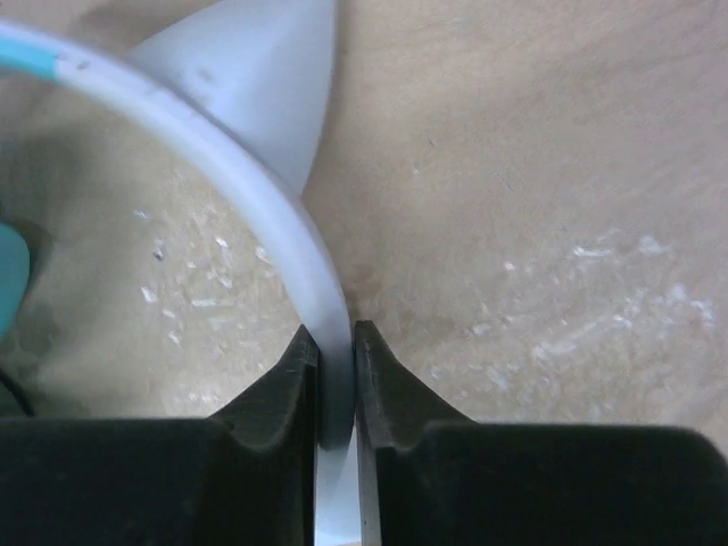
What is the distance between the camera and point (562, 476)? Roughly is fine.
0.03 metres

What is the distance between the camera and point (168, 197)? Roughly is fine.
0.14 metres

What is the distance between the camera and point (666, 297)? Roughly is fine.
0.15 metres

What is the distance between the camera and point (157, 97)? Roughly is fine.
0.10 metres

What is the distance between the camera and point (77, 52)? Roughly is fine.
0.10 metres

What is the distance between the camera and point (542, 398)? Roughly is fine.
0.16 metres

